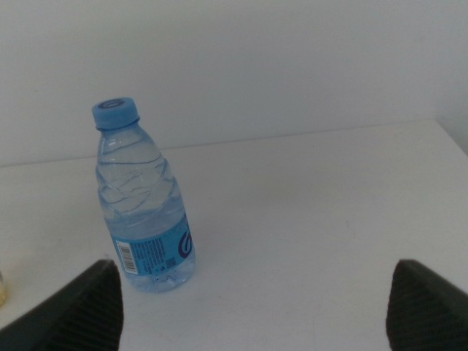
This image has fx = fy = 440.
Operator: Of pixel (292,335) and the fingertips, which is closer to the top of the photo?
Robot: The fingertips are nearer the top of the photo than pixel (292,335).
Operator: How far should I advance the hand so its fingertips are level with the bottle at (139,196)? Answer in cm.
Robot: Around 21.3 cm forward.
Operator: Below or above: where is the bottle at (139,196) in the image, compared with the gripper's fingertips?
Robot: In the image, the bottle at (139,196) is above the gripper's fingertips.
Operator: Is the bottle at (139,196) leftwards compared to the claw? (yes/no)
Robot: Yes
